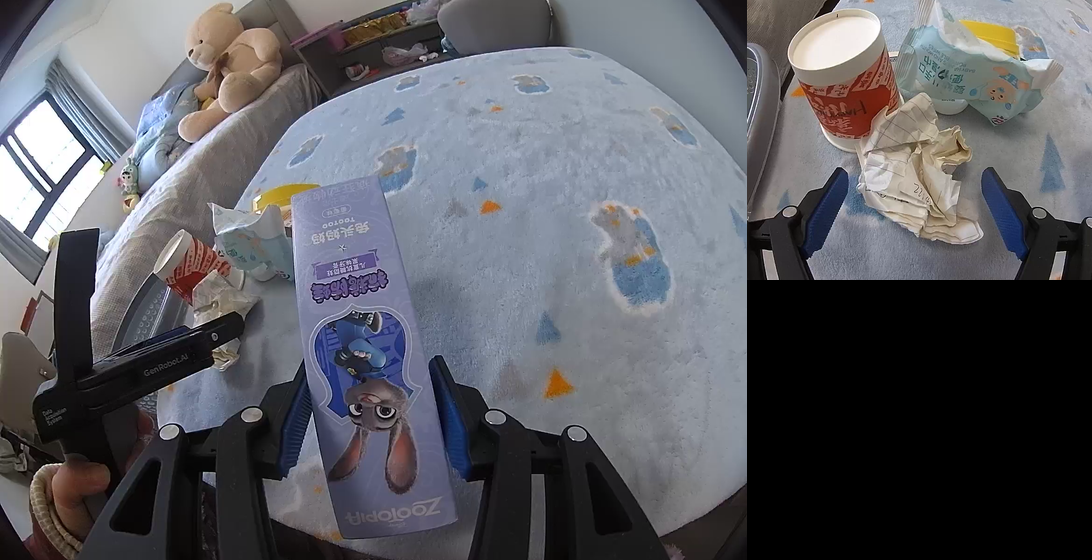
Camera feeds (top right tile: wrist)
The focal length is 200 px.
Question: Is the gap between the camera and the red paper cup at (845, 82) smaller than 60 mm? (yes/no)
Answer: No.

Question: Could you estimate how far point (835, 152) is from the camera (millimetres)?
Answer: 146 mm.

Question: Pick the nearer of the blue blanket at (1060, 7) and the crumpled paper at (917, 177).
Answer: The crumpled paper.

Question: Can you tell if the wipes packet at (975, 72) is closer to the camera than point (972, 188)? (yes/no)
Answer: Yes.

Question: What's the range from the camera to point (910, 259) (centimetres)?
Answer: 11.9 cm.

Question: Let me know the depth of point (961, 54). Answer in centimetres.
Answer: 10.7 cm.

